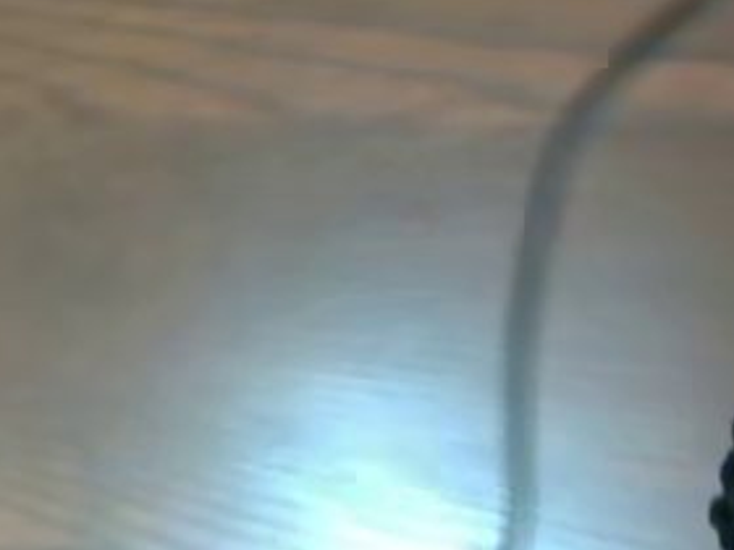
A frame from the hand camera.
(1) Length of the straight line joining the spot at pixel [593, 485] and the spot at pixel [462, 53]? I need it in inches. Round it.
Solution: roughly 6 in
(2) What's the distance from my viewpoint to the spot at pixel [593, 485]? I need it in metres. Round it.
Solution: 0.30 m or so.
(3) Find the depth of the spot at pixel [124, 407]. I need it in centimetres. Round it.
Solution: I'd say 35 cm.
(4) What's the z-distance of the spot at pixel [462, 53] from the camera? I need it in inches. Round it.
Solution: 12 in or so.
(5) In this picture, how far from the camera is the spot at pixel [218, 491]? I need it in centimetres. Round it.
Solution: About 34 cm from the camera.
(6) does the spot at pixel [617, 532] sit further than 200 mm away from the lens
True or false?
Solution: true
